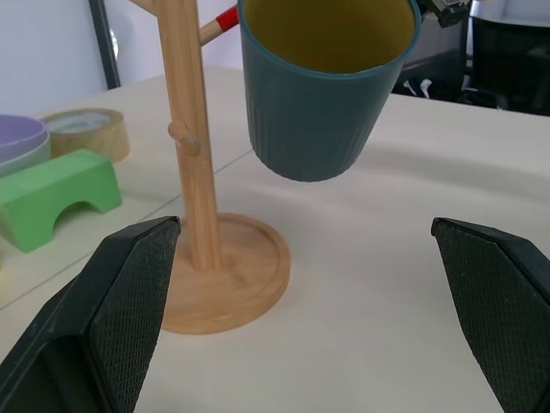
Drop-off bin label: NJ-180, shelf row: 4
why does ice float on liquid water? Ice is less dense than liquid water because its molecules lock into a more open structure when it freezes.
Camera-to-spot at (519,298) range, in millimetres? 68
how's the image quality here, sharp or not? Slightly soft, evenly lit
How far back from the lens is the spot at (92,17), in millimetres? 945
Determine the distance from the spot at (92,17) to the red-tipped peg located at (224,20). Measure in millimetres. 942
please estimate depth for the red-tipped peg located at (224,20)
Measure in millimetres. 201
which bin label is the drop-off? The drop-off bin label is NJ-180.
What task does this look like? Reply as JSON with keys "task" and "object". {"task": "hanging a cup on a wooden stand or taking it off", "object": "dark teal cup"}
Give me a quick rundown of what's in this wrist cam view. A wooden stand with a round base and side pegs sits on a white table, with a dark teal cup in the air next to it. A green arch-shaped block, a roll of tape and some stacked cup- or bowl-like items are on the left. Two black gripper fingers show at the bottom corners.
